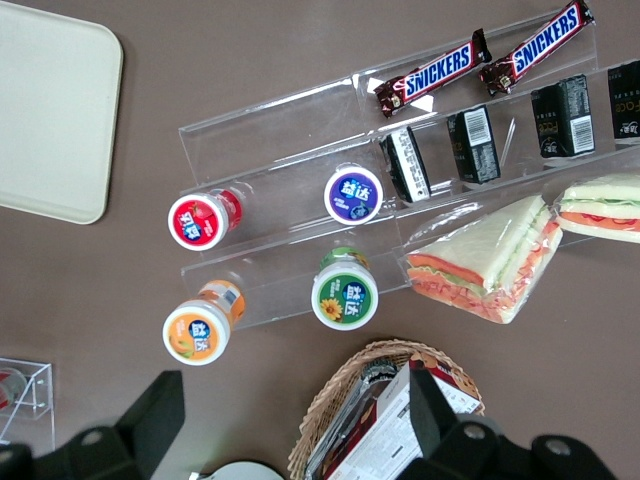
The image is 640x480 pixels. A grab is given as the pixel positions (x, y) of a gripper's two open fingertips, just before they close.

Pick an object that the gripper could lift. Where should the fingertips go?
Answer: [[190, 184], [222, 251]]

